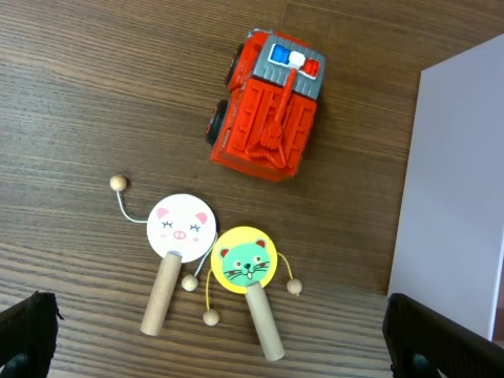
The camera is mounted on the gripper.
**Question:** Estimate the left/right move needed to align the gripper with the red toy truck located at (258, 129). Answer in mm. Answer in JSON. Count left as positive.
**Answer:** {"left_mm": -21}

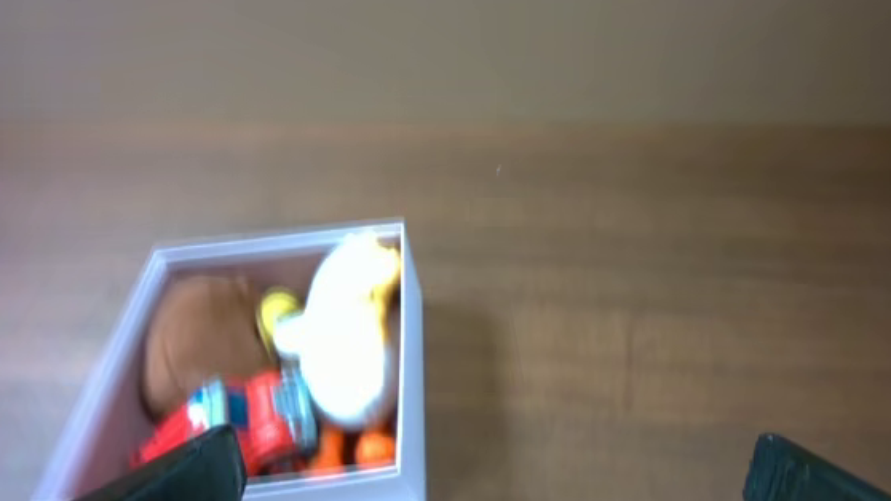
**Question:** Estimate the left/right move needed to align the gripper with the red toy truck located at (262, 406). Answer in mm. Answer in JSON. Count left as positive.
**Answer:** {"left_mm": 151}

